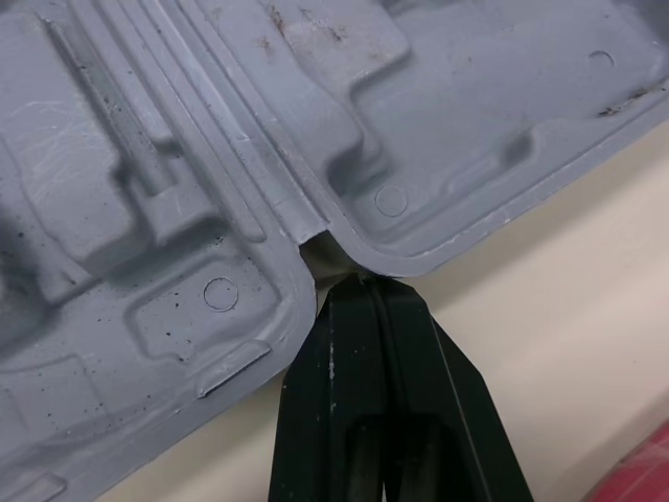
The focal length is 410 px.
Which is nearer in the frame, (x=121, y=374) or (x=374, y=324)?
(x=374, y=324)

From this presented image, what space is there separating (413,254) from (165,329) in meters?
0.059

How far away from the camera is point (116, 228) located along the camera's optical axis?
0.282 feet

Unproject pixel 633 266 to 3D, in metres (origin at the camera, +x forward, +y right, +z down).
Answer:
(0.121, 0.090, 0.004)

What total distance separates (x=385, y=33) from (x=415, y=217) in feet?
0.164

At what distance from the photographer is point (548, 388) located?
0.114 m

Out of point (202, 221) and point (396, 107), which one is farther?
point (396, 107)

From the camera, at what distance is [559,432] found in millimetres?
111

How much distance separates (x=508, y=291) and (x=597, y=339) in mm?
30

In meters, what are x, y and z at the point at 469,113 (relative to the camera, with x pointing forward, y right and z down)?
(0.115, 0.038, -0.040)

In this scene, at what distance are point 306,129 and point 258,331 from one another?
0.153ft

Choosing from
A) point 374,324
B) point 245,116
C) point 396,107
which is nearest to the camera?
point 374,324

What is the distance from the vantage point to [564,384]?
114mm

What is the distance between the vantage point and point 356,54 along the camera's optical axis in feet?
0.347

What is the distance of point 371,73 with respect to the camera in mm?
106

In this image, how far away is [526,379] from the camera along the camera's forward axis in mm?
114

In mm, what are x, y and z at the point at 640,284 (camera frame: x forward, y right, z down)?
(120, 91, 9)

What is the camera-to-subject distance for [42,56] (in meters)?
0.094

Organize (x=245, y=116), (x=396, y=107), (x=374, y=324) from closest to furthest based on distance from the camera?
1. (x=374, y=324)
2. (x=245, y=116)
3. (x=396, y=107)

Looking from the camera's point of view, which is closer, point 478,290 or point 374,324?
point 374,324

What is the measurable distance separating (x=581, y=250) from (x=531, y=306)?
0.023 metres

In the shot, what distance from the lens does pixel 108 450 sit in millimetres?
82

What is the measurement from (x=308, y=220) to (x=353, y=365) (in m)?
0.034
